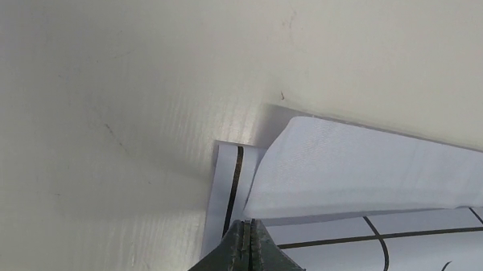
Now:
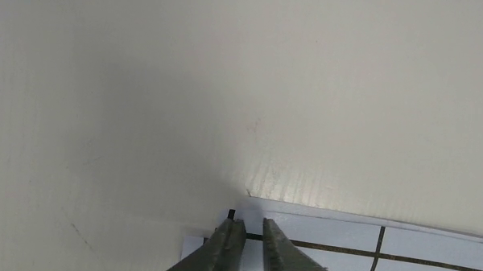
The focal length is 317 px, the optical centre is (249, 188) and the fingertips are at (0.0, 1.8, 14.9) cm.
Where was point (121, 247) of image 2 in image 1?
[157, 152]
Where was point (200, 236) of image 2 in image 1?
[234, 145]
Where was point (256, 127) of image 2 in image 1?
[291, 22]
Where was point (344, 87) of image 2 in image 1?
out of view
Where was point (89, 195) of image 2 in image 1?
[123, 94]
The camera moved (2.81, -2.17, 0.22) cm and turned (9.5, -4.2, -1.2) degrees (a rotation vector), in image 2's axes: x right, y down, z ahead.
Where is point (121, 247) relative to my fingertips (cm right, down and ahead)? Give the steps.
Match in image 1: (157, 152)
Lens distortion: small
Without the rotation = (157, 152) rotated by (-9.5, 4.2, 1.2) degrees = (182, 203)
Parallax in x = 182 - 121 = 61 px
Pixels from centre = 182 - 249 = -67 px
Depth = (focal length * move right - pixels from centre * move ahead) / parallax = (317 * 2.81 - (-67) * 0.22) / 61 = (890.77 - (-14.74)) / 61 = 905.51 / 61 = 14.8 cm
Right of the camera = (x - centre x) * depth / focal length = (121 - 249) * 14.8 / 317 = -6.0 cm
Down from the camera = (y - centre y) * depth / focal length = (247 - 188) * 14.8 / 317 = 2.8 cm
From the fingertips = (right, down, depth) - fingertips = (-6.0, 2.8, 14.8) - (0.0, 1.8, 14.9) = (-6.0, 1.0, -0.1) cm
Between the fingers? no
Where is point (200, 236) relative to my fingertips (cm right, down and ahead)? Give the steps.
Match in image 1: (234, 145)
Lens distortion: small
Without the rotation = (234, 145) rotated by (-9.5, 4.2, 1.2) degrees = (258, 198)
Parallax in x = 258 - 200 = 58 px
Pixels from centre = 258 - 249 = 9 px
Depth = (focal length * move right - pixels from centre * move ahead) / parallax = (317 * 2.81 - 9 * 0.22) / 58 = (890.77 - 1.98) / 58 = 888.79 / 58 = 15.3 cm
Right of the camera = (x - centre x) * depth / focal length = (200 - 249) * 15.3 / 317 = -2.4 cm
Down from the camera = (y - centre y) * depth / focal length = (236 - 188) * 15.3 / 317 = 2.3 cm
From the fingertips = (right, down, depth) - fingertips = (-2.4, 2.3, 15.3) - (0.0, 1.8, 14.9) = (-2.4, 0.5, 0.4) cm
Between the fingers? maybe
